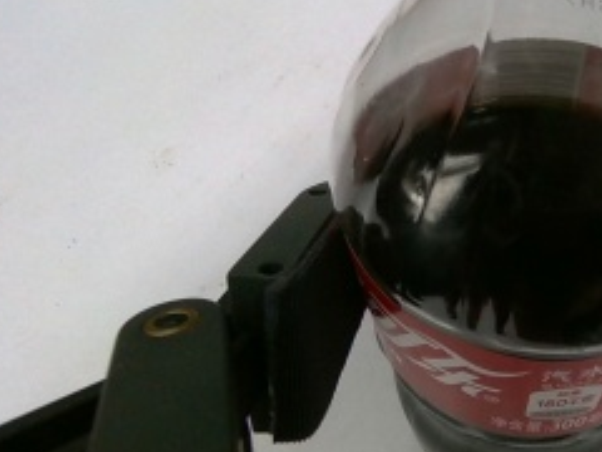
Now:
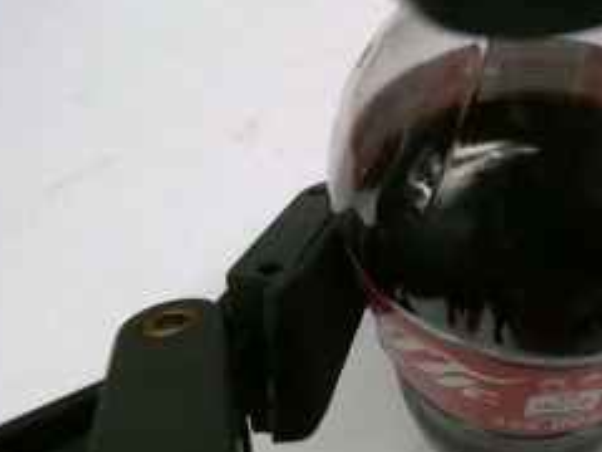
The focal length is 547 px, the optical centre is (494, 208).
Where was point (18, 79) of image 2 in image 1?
out of view
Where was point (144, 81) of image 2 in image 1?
[36, 112]
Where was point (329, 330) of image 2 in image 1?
on the gripper
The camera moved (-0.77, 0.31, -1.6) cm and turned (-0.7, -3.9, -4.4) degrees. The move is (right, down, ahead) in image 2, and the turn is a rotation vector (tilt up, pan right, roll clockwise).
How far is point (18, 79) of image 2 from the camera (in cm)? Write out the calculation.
Same point in image 1: out of view, so can't triangulate
Depth by eye: about 25.2 cm
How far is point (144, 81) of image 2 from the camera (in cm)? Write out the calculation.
Same point in image 1: (36, 112)
Lens distortion: small
With the camera's turn undone = (36, 112) rotated by (0.7, 3.9, 4.4) degrees = (103, 78)
Disparity in x = 103 - 144 = -41 px
Pixels from centre = 103 - 494 = -391 px
Depth = (focal length * move right - pixels from centre * move ahead) / disparity = (547 * (-0.77) - (-391) * (-1.6)) / (-41) = (-421.19 - 625.6) / (-41) = -1046.79 / (-41) = 25.5 cm
